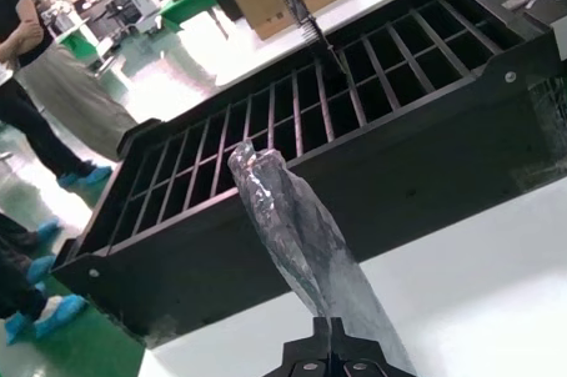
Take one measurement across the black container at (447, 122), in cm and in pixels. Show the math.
True size ≈ 56.1 cm
Edges: (59, 258), (555, 49)
Size in the image = √((555 − 59)² + (258 − 49)²) = 538 px
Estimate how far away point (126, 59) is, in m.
6.512
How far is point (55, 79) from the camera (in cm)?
264.3
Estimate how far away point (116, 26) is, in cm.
738.3
